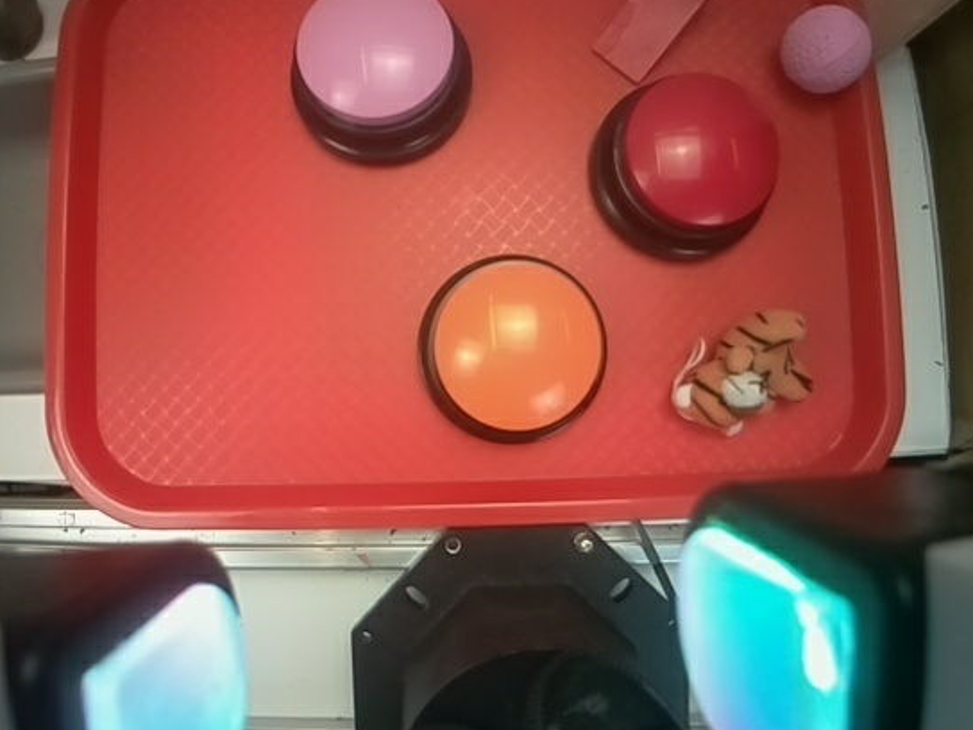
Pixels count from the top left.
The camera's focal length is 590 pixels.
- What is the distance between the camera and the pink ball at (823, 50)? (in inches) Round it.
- approximately 11 in
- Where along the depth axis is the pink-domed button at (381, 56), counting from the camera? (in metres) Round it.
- approximately 0.26 m
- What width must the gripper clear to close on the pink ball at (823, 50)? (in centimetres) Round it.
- approximately 4 cm
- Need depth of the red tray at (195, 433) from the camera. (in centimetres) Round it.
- approximately 28 cm
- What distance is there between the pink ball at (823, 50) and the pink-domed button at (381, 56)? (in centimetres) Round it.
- approximately 21 cm
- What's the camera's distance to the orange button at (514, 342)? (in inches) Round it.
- approximately 10 in
